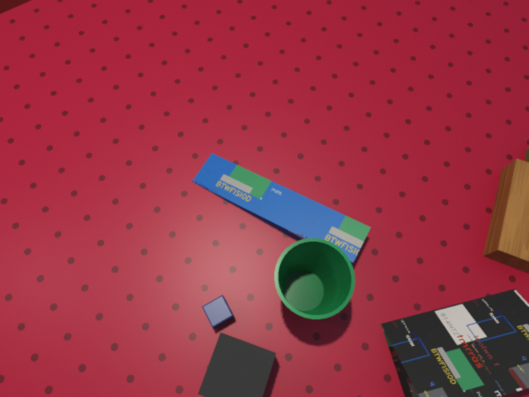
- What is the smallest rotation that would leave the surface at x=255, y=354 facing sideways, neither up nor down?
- 90°
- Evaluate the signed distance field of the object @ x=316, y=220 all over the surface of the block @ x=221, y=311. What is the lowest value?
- 0.09 metres
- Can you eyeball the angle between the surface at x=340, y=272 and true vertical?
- 7°
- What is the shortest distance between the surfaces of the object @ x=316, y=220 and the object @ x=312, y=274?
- 0.02 metres
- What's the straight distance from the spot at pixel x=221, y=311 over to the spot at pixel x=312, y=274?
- 0.10 metres
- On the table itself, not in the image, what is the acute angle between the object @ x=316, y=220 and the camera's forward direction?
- 62°
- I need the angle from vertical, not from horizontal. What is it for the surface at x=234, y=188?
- 82°
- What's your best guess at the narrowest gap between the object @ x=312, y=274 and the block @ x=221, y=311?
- 0.05 metres
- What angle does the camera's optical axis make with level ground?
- 70°
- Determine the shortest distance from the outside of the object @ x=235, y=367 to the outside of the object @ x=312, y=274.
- 0.04 metres
